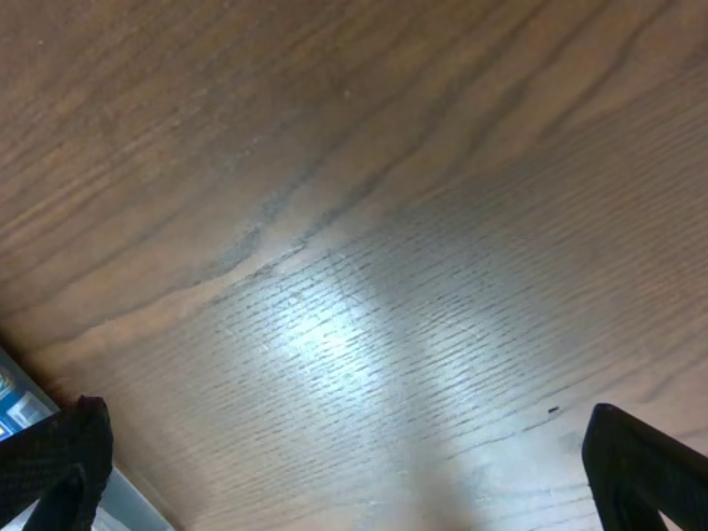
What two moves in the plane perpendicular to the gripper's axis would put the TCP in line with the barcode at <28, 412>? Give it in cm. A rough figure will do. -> Left by 17 cm and down by 11 cm
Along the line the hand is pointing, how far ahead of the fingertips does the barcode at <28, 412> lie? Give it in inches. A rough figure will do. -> 5 in
